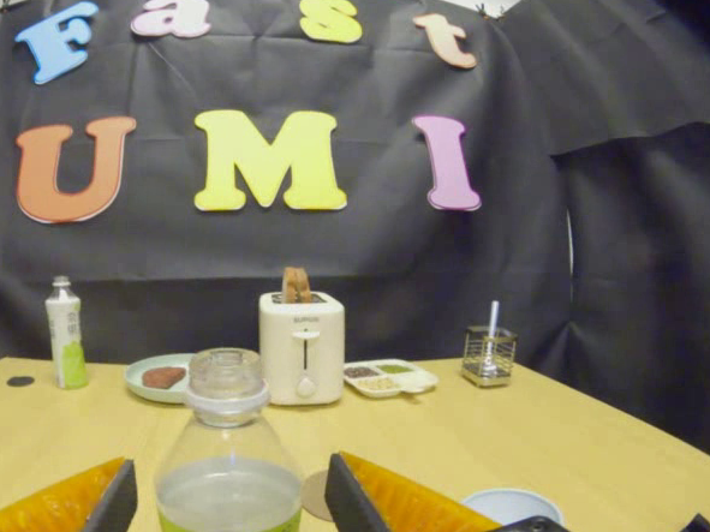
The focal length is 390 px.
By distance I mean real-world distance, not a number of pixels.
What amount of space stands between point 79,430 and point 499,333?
678 millimetres

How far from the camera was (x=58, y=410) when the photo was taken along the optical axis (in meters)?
0.373

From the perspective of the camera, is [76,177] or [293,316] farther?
[76,177]

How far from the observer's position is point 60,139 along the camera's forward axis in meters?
0.661

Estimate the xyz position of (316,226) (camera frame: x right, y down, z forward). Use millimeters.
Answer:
(-81, -99, 841)

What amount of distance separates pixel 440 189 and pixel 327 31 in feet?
1.979

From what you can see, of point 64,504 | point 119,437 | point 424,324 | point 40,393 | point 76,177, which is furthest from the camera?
point 424,324

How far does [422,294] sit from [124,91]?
2.979 feet

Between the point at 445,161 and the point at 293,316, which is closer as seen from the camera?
the point at 293,316

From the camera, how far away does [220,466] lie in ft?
0.352

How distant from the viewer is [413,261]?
2.966ft

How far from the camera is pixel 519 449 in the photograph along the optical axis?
38.4 centimetres

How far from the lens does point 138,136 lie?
0.732 metres

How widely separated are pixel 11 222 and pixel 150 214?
338 mm

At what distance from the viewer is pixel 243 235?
0.788 metres

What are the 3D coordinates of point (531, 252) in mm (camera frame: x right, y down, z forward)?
(512, -56, 1018)

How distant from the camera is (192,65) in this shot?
796 millimetres
